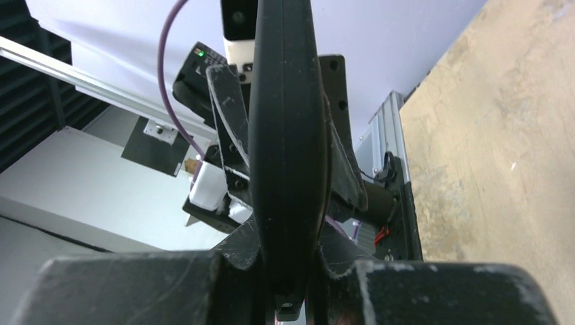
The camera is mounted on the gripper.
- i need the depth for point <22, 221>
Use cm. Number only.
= 252.9
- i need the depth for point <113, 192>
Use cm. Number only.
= 265.0
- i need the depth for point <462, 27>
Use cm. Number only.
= 51.7
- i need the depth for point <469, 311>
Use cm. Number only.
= 3.1
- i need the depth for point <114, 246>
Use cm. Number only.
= 256.3
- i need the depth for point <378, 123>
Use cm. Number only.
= 65.4
